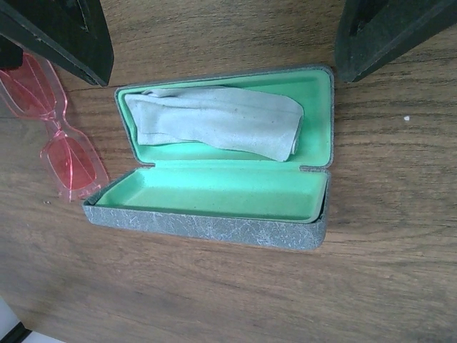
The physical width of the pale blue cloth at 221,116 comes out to 4.2 centimetres.
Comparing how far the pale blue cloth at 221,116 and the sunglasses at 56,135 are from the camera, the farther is the sunglasses.
